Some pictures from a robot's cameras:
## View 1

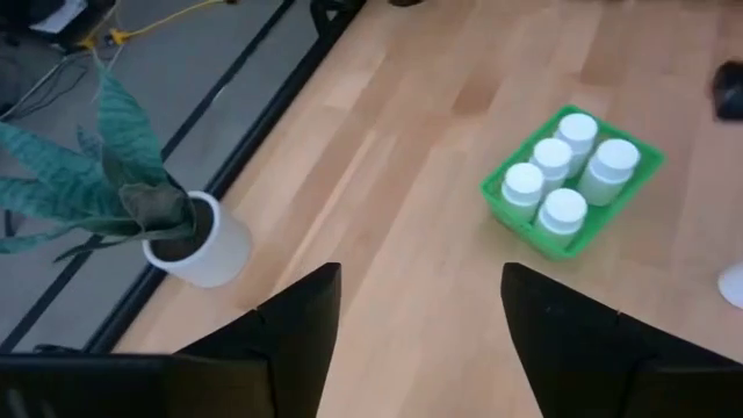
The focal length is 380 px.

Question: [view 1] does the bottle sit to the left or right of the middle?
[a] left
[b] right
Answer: b

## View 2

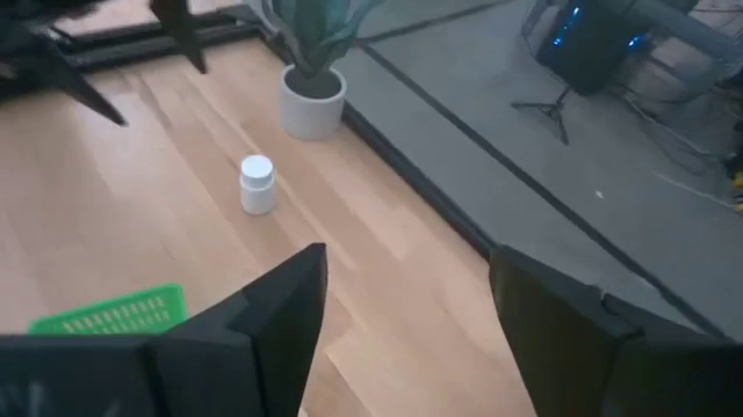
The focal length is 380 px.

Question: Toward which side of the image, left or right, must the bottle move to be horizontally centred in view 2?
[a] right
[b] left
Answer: a

